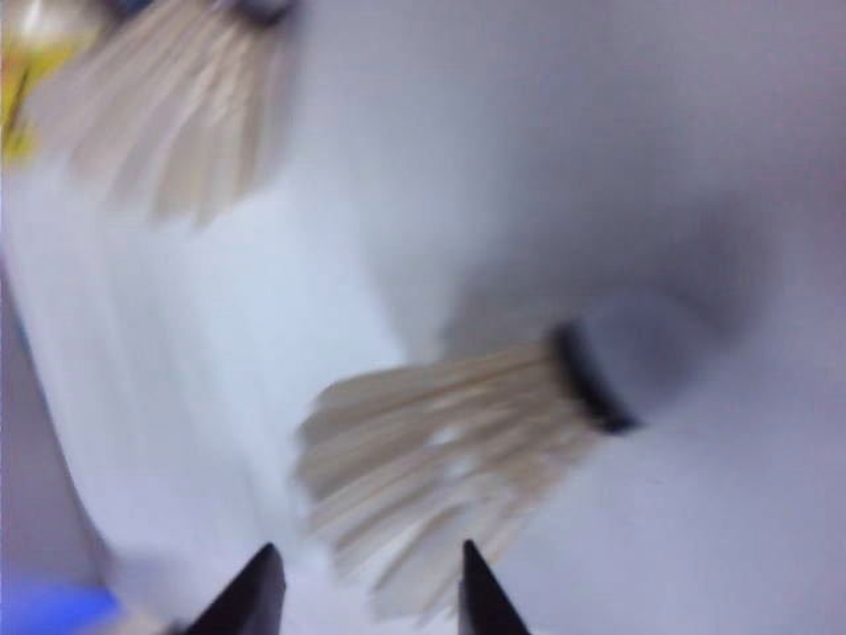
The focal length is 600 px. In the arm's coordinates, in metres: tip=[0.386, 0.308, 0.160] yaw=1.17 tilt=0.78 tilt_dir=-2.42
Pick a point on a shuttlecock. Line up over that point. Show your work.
Shuttlecock: pixel (153, 115)
Where the gripper would land: (589, 421)
Gap right in the image ≈ -0.119 m
Gap up in the image ≈ 0.072 m
Image right, in the arm's axes = (cos(yaw), sin(yaw)) = (cos(1.17), sin(1.17)) = (0.390, 0.921)
Image up, in the arm's axes = (-sin(yaw), cos(yaw)) = (-0.921, 0.390)
Move = gap right × image right + gap up × image up = -0.119 × (0.390, 0.921) + 0.072 × (-0.921, 0.390) = (-0.113, -0.082) m
Target = tip + move = (0.386, 0.308) + (-0.113, -0.082) = (0.273, 0.226) m
Length of the move = √((-0.113)² + (-0.082)²) = 0.140 m
Lined up before the move (within 0.02 m)? 0.140 ≥ 0.02, so no
